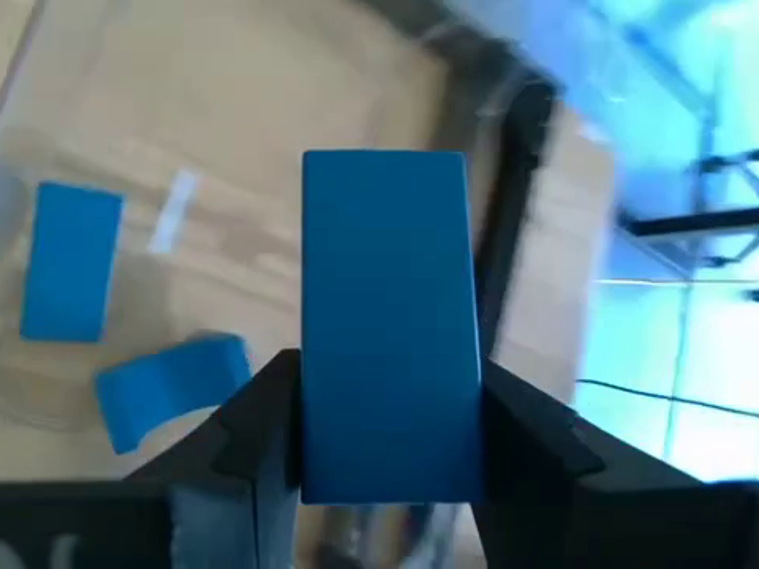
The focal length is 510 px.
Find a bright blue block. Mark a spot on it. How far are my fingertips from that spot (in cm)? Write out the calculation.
Where the fingertips would meet: pixel (382, 369), depth ≈ 10.9 cm
Bright blue block: pixel (182, 380), depth ≈ 21.5 cm
Ahead = object depth - fingertip depth = 21.5 - 10.9 = 10.6 cm
Right of the fingertips ≈ -7.5 cm
Down from the fingertips ≈ 2.3 cm
Total distance = √(ahead² + right² + down²) = √(10.6² + (-7.5)² + 2.3²) = 13.2 cm
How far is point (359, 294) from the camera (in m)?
0.084
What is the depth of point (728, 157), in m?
1.716
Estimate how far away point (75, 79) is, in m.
0.217
